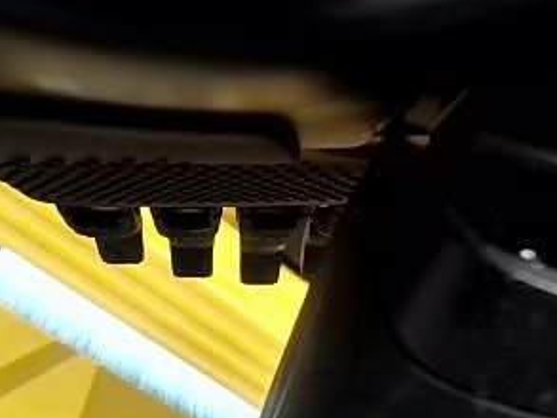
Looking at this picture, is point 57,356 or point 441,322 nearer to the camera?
point 441,322

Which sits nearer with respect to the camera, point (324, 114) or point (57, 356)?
point (324, 114)

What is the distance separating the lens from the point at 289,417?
71 mm

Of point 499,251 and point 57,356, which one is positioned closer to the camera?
point 499,251

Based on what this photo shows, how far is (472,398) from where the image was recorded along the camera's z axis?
0.061m

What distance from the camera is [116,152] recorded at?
0.069 m

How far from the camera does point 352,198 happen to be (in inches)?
2.83

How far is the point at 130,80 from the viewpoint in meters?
0.058

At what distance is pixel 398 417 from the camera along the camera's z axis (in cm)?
6.3

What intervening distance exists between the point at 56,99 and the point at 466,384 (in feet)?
0.170

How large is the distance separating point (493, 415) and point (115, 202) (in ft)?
0.196

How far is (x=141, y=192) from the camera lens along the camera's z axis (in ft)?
0.279

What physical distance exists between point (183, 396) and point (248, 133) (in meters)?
0.868

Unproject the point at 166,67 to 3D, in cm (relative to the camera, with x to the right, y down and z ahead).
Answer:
(-1.1, -1.3, 5.7)

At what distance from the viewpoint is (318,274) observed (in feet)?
0.244

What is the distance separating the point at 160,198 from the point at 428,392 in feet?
0.157

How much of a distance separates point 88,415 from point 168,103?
734 millimetres

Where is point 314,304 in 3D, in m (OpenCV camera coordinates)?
(0.005, 0.013, 0.074)

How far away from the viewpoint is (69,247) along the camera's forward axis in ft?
0.981

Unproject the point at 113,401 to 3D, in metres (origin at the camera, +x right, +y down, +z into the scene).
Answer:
(-0.230, 0.266, 0.751)
